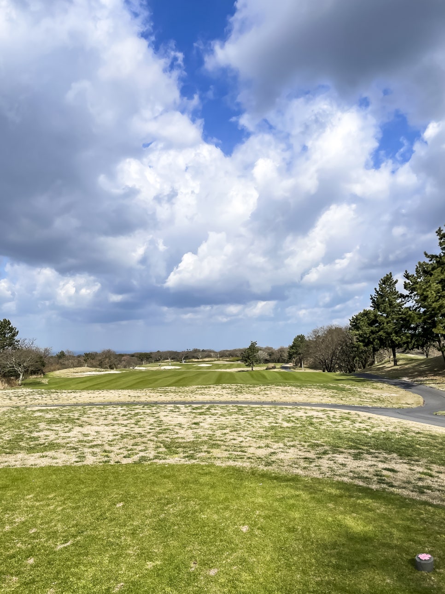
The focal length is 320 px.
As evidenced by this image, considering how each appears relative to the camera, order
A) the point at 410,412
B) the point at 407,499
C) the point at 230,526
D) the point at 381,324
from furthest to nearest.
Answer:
the point at 381,324
the point at 410,412
the point at 407,499
the point at 230,526

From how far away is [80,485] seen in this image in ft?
34.9

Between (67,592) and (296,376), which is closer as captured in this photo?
(67,592)

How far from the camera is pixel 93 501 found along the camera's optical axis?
9.49m

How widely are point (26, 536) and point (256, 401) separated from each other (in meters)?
27.7

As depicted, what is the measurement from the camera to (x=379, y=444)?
16.8 metres

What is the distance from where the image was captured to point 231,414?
25312 mm

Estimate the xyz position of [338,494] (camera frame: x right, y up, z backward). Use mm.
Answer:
(3607, -6107, -9828)

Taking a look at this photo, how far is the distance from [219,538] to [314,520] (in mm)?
2550

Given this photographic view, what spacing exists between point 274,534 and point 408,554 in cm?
280

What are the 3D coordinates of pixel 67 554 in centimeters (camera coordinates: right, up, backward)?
(-338, -561, -692)

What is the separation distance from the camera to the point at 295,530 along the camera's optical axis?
7664 mm

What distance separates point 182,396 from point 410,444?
964 inches

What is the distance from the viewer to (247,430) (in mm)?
19703

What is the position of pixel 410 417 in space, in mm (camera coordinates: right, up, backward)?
(15473, -9891, -26125)

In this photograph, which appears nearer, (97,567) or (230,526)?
(97,567)

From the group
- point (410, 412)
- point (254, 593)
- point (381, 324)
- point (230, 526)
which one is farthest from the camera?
point (381, 324)

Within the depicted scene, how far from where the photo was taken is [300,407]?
3003cm

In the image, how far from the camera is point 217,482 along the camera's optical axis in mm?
10688

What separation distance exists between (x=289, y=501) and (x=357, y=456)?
6.94 m

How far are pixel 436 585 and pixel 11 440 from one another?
19173 millimetres

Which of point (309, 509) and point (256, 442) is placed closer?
point (309, 509)

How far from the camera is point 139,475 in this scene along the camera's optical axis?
11555 millimetres
